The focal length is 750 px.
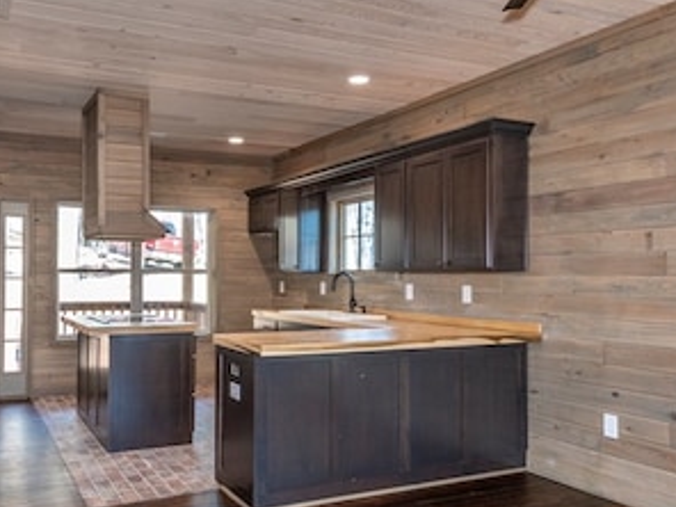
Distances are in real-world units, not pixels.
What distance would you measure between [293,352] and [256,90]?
247 cm

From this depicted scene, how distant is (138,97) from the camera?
5766 millimetres

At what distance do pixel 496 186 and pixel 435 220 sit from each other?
2.10 ft

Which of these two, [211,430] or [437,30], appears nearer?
[437,30]

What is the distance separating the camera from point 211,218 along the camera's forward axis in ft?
27.8

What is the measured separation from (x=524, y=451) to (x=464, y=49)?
250 centimetres

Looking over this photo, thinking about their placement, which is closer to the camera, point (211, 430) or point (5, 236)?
point (211, 430)

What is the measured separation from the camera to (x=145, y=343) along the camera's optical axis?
17.8ft

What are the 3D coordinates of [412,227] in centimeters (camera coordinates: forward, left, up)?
(544, -55, 18)

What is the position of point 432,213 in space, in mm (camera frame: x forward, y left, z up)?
(5221, -669, 266)

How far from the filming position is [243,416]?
157 inches

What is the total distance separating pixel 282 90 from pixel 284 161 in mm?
2904

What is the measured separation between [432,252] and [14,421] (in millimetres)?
3830

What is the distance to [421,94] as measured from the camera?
18.9 ft

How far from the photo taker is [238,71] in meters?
5.17

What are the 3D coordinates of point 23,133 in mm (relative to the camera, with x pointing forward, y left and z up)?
(7420, 2969, 1112)

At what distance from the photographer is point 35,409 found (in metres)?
6.85

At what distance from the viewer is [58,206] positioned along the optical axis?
771 centimetres

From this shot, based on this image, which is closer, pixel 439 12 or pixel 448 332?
pixel 439 12

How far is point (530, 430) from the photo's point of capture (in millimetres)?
4563

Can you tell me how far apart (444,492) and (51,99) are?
163 inches

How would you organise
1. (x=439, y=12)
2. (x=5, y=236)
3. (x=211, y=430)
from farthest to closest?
(x=5, y=236)
(x=211, y=430)
(x=439, y=12)

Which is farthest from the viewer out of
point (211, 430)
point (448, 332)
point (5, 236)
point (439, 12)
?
point (5, 236)
